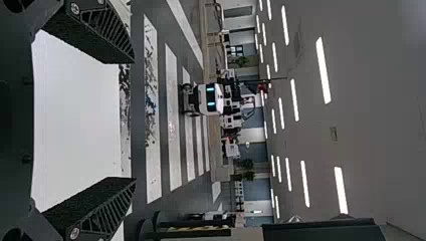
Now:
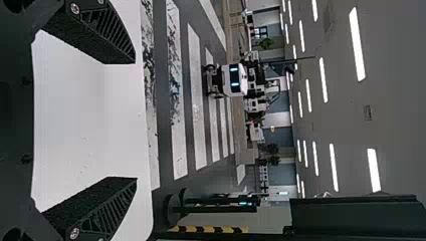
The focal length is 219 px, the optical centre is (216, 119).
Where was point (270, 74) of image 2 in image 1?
[245, 92]
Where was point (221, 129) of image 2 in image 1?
[197, 147]
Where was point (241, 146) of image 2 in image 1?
[217, 162]
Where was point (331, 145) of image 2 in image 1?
[302, 161]
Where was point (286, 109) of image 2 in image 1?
[261, 125]
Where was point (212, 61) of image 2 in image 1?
[189, 80]
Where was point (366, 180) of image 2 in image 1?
[333, 196]
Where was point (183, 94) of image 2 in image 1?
[159, 115]
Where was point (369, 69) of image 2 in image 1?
[334, 94]
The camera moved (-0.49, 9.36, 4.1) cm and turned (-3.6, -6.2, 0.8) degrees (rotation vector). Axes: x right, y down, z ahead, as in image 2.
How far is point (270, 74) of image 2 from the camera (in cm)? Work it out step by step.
Same point in image 1: (245, 92)
Lens distortion: small
Without the rotation = (245, 92) rotated by (3.6, 6.2, -0.8) degrees = (269, 77)
Shift in y = 77 - 74 = 3 px, too small to triangulate
Depth ~ 1295.3 cm
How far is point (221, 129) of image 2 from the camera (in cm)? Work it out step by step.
Same point in image 1: (197, 147)
Lens distortion: small
Without the rotation = (197, 147) rotated by (3.6, 6.2, -0.8) degrees = (221, 133)
Shift in y = 133 - 129 = 4 px, too small to triangulate
Depth ~ 502.1 cm
